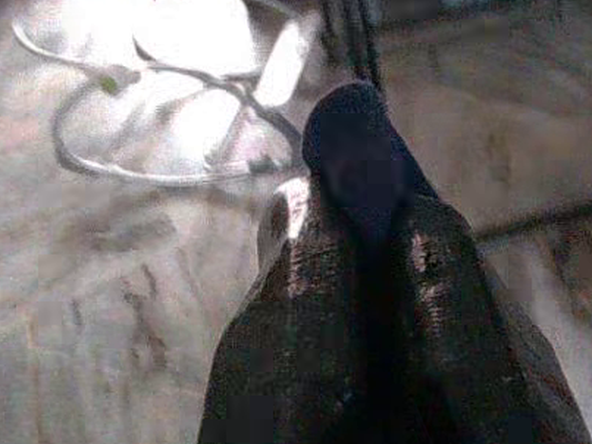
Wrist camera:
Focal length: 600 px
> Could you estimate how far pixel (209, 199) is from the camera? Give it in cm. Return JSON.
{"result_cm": 116.8}
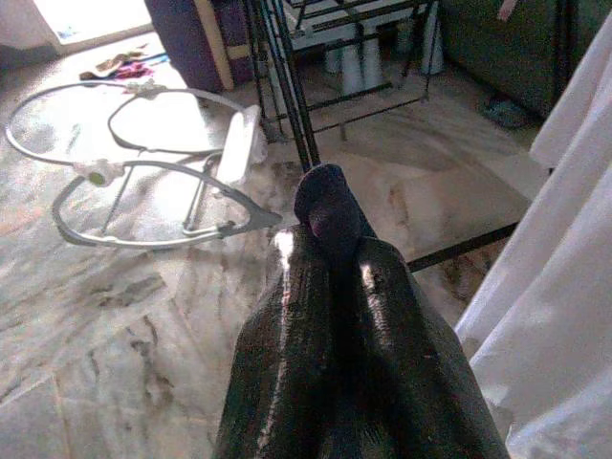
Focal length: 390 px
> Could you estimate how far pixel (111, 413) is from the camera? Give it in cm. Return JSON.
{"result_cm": 74.5}
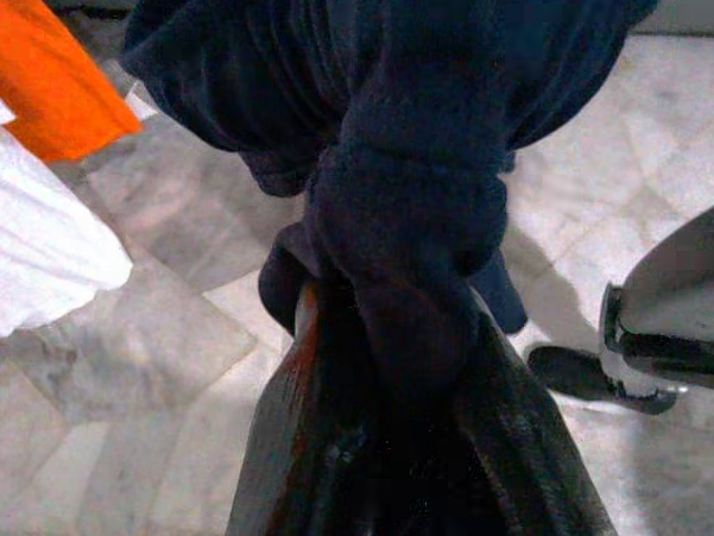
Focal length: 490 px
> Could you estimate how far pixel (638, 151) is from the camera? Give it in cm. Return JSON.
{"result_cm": 78.1}
